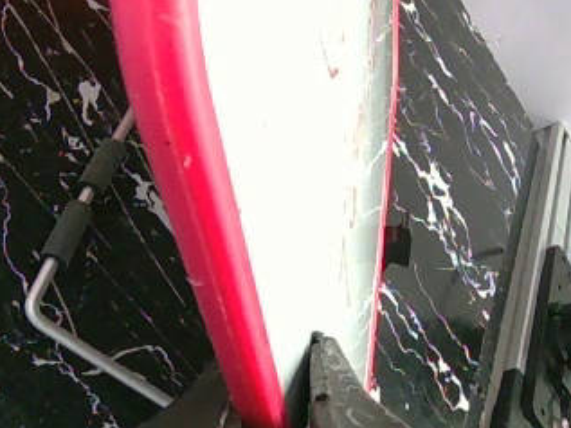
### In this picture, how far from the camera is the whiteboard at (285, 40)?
Approximately 115 mm.

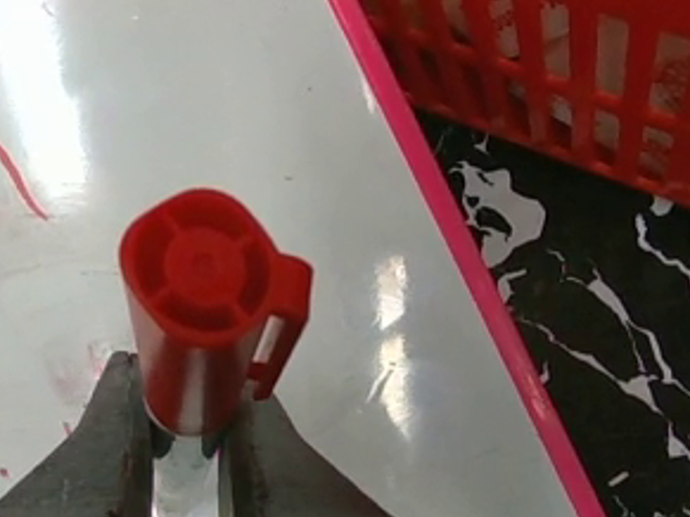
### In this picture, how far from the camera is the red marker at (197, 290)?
Approximately 82 mm.

